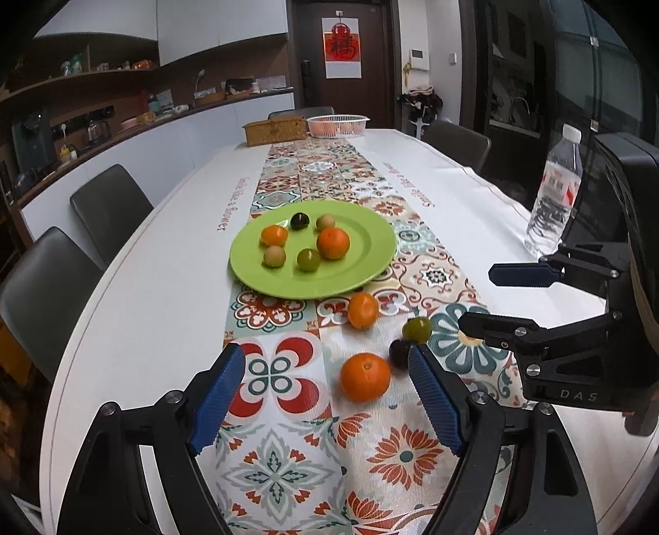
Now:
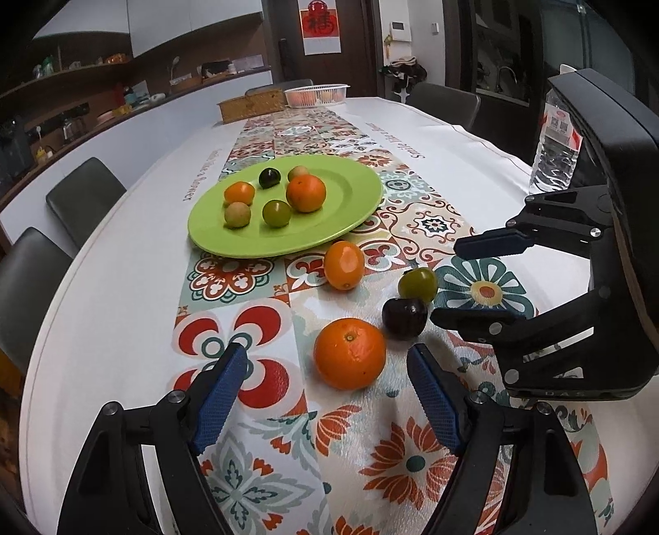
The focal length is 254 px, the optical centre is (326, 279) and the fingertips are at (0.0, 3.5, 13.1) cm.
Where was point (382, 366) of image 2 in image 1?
[386, 387]
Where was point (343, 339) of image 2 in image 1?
[362, 367]
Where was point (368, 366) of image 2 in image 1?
[378, 386]
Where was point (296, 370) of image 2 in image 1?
[324, 386]
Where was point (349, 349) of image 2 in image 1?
[366, 373]
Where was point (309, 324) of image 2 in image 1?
[334, 353]
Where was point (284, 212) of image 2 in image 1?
[315, 260]
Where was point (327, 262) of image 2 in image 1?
[350, 307]
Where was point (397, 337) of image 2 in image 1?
[399, 368]
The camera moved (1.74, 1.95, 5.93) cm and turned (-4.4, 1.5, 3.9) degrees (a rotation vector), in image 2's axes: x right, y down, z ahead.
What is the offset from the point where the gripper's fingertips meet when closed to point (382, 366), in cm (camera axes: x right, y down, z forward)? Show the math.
Match in image 1: (386, 387)
Lens distortion: small
Corrected for the turn = (386, 387) rotated by (4.4, -1.5, -3.9) degrees = (384, 360)
Disparity in y = 360 − 366 = -6 px, too small to triangulate
Depth by eye ≈ 12.8 cm
Right of the camera ≈ 3.0 cm
Down from the camera ≈ 4.7 cm
From the fingertips = (right, down, depth) − fingertips = (3.0, 4.7, 12.8) − (0.0, 3.5, 13.1) = (3.0, 1.2, -0.3) cm
Would closing now pinch that exact spot? maybe
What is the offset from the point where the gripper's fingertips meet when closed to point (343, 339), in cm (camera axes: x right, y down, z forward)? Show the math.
Match in image 1: (362, 367)
Lens distortion: too large to triangulate
Depth by eye ≈ 12.4 cm
Right of the camera = (x − centre x) × depth / focal length = (343 − 326) × 12.4 / 254 = 0.8 cm
Down from the camera = (y − centre y) × depth / focal length = (339 − 279) × 12.4 / 254 = 2.9 cm
From the fingertips = (right, down, depth) − fingertips = (0.8, 2.9, 12.4) − (0.0, 3.5, 13.1) = (0.8, -0.6, -0.7) cm
Would closing now pinch that exact spot? yes
